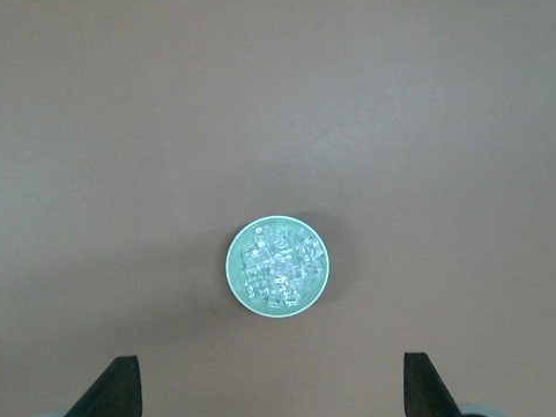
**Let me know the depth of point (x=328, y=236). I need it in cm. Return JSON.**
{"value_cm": 63.4}

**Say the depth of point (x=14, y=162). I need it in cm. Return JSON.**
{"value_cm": 63.9}

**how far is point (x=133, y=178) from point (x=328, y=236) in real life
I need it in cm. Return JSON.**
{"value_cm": 28.6}

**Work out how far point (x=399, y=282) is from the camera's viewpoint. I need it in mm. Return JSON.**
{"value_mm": 636}

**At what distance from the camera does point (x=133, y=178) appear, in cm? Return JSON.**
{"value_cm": 63.6}

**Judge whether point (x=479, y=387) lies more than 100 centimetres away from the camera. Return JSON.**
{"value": false}

